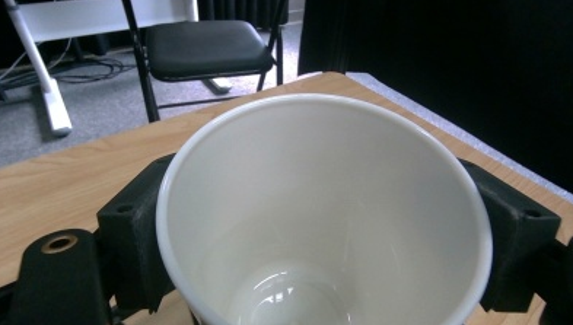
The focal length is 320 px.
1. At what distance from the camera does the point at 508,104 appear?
40.4 inches
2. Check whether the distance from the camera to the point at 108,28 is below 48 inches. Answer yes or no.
no
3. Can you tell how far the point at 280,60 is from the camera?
39.8 inches
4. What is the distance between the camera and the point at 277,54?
39.5 inches
